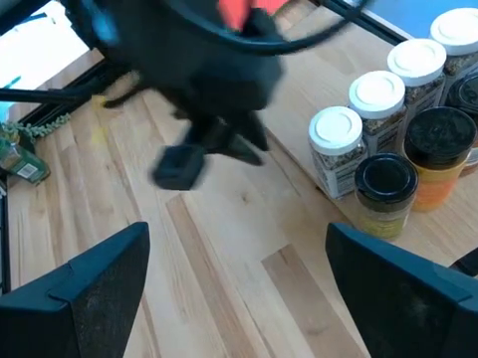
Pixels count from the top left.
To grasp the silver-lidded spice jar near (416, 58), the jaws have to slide right.
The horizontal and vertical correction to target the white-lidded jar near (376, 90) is 14 cm to the right and 3 cm up.
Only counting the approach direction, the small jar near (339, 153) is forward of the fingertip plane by 18 cm.
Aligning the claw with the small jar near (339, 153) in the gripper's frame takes 10 cm to the right and 2 cm down.
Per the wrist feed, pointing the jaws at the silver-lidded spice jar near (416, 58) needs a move up.
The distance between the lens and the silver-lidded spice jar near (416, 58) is 28 cm.
